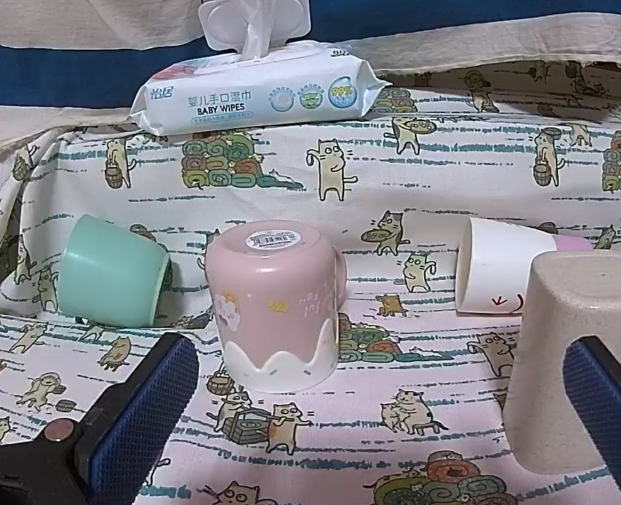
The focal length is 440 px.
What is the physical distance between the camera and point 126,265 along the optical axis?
13.83 inches

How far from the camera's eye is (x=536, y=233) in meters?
0.319

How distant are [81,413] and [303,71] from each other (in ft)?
1.019

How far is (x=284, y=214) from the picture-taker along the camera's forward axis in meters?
0.379

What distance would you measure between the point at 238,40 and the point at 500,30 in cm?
26.0

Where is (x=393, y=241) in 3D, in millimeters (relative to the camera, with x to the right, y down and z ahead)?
(76, -10, 396)

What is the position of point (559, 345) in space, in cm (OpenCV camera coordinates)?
(10.5, 4.3, 16.2)

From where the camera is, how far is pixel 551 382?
170mm

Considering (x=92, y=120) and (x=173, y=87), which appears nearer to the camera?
(x=173, y=87)

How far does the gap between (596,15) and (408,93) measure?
0.726ft

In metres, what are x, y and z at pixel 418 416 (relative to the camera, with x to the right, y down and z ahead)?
(0.062, 0.100, 0.244)

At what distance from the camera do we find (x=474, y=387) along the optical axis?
0.860 ft

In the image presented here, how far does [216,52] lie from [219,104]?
4.02 inches

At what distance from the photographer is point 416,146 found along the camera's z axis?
0.357 meters

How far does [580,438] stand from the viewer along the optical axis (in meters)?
0.171

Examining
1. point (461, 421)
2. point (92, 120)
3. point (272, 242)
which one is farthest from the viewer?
point (92, 120)

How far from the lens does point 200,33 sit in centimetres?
40.1

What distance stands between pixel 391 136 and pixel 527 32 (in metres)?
0.180

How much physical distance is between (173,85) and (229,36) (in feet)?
0.274

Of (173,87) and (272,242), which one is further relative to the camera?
(173,87)

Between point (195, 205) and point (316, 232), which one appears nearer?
point (316, 232)

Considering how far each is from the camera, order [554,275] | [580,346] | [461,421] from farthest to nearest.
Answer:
[461,421] → [554,275] → [580,346]

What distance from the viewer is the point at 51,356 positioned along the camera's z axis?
312 millimetres
